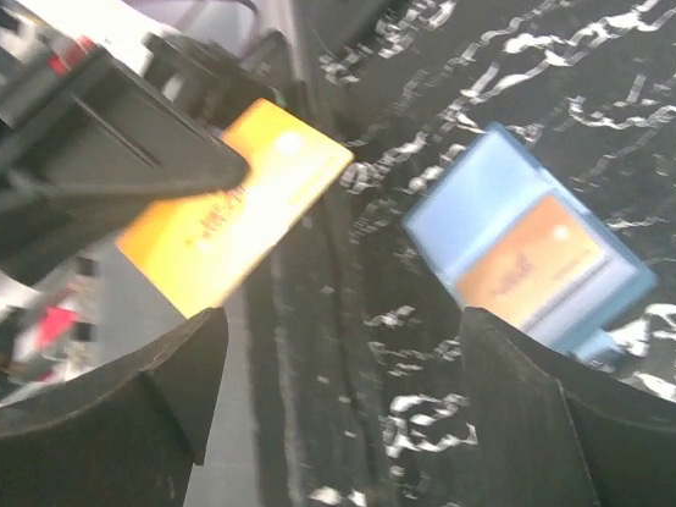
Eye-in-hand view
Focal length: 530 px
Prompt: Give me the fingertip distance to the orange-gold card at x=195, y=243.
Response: 0.077 m

